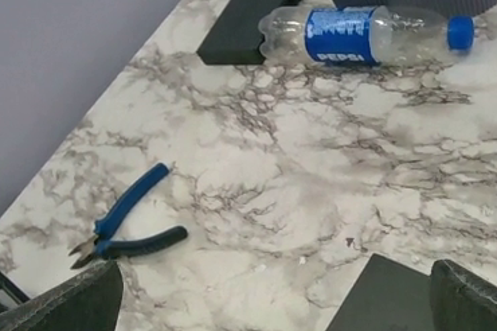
gripper aperture needed for the bottle? Tell me briefly.
Answer: Width-wise, the bottle comes in at 54 mm.
From where this photo was taken, how far away is the bottle? Tell me briefly.
Answer: The bottle is at a depth of 568 mm.
